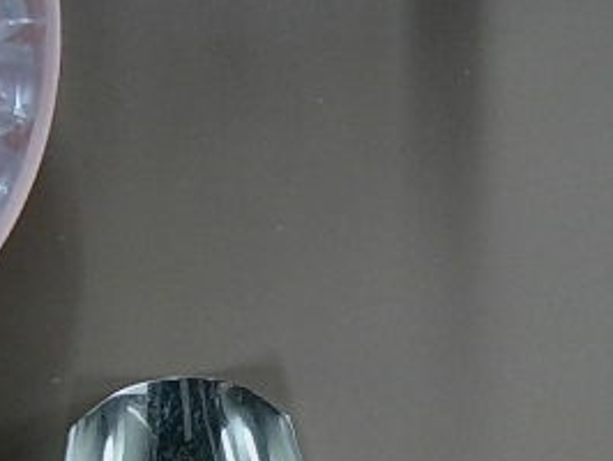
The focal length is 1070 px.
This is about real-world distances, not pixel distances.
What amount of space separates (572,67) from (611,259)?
6.7cm

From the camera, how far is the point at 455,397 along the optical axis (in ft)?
1.191

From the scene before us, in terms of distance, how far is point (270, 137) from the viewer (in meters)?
0.363

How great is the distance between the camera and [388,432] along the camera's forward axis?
36.0 centimetres

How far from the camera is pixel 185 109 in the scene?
0.361 m

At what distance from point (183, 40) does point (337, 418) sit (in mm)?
137

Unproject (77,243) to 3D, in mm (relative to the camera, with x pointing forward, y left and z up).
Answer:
(354, 76, -4)

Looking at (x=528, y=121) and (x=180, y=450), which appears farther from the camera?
(x=528, y=121)

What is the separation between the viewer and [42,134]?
262 mm

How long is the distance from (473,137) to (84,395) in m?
0.158

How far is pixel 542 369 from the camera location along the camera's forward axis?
36.7cm

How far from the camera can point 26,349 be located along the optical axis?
1.146 ft

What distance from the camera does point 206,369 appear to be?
35.5cm

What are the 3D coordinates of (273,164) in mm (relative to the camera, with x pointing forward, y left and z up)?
(362, 11, 22)

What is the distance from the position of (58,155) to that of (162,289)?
2.18 inches

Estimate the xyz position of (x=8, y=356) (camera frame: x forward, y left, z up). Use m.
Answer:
(0.349, 0.098, -0.041)

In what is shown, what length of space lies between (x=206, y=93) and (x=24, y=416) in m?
0.123

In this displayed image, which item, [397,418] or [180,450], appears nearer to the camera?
[180,450]

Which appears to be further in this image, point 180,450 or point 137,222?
point 137,222

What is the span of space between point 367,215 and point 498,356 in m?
0.067

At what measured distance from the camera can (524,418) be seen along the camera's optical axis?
1.198ft
